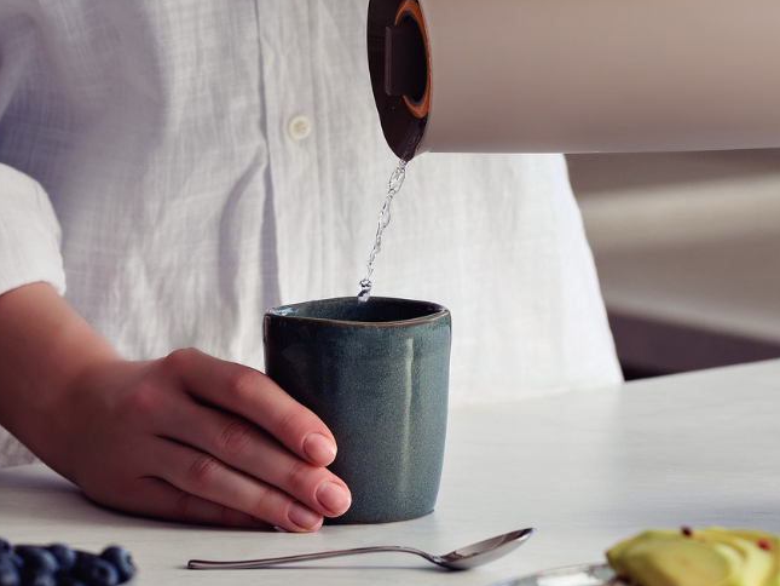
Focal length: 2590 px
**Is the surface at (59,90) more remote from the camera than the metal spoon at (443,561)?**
yes

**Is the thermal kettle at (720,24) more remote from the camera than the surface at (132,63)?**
no

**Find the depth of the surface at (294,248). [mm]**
approximately 1370 mm

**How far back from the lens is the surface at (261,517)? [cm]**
approximately 109.0 cm

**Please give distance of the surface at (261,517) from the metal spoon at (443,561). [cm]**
approximately 9.9 cm

